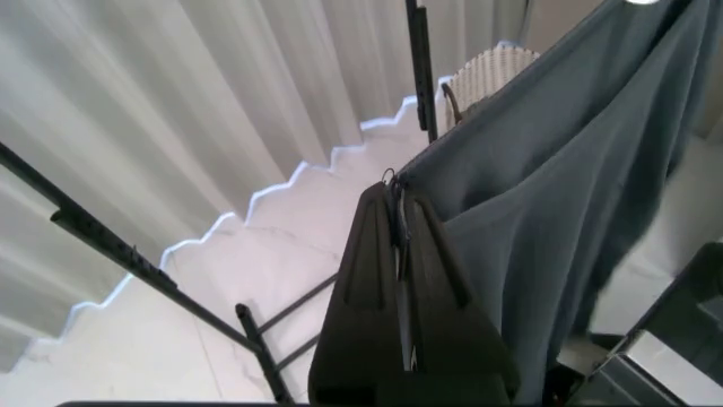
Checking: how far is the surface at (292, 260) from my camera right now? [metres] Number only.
1.33
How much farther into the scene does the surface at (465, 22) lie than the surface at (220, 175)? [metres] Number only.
0.21
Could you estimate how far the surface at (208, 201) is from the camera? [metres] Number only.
1.44
